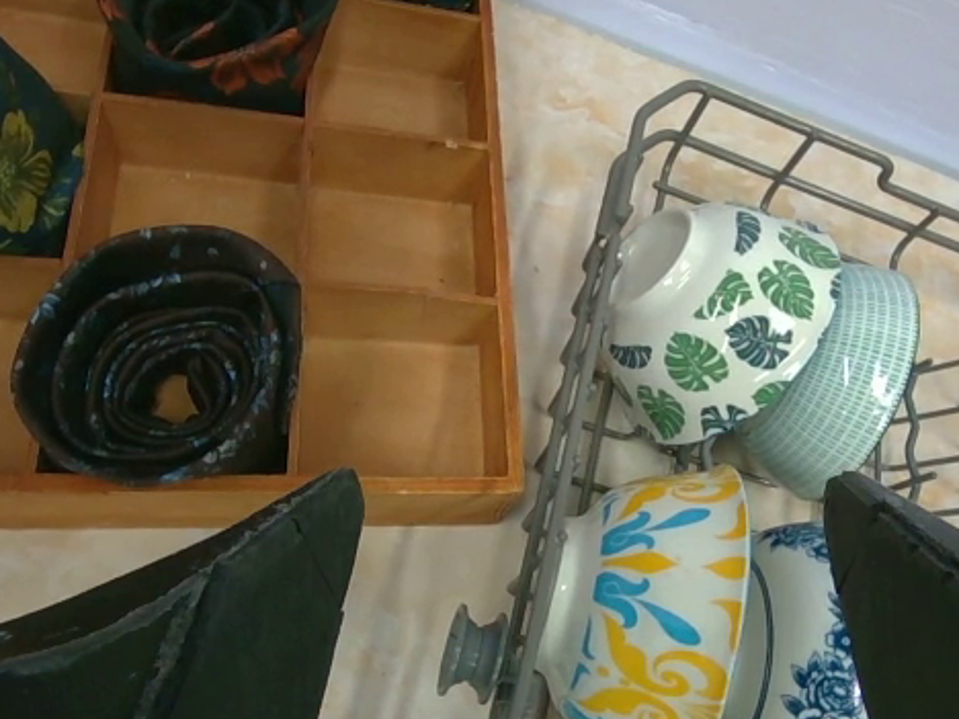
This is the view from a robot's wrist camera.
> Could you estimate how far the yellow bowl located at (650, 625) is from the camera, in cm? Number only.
24.1
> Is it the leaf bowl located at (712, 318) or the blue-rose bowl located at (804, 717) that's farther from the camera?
leaf bowl
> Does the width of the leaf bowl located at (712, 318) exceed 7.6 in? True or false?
false
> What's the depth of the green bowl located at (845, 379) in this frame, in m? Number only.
0.316
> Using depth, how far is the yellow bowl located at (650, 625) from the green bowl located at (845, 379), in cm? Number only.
13.4
